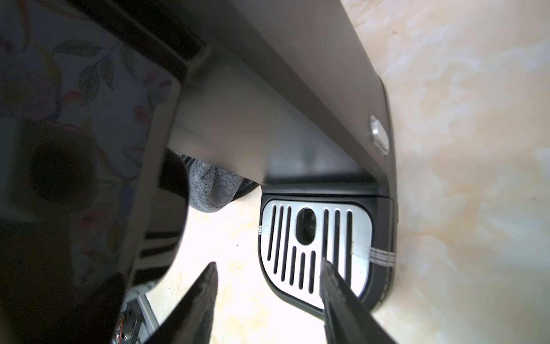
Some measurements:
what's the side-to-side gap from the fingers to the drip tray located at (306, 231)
right by 3.2cm

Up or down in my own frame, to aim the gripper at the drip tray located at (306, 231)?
down

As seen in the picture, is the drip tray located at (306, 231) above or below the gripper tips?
above

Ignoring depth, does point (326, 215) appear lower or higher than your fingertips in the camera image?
higher

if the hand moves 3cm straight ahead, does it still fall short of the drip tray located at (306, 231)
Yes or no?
yes

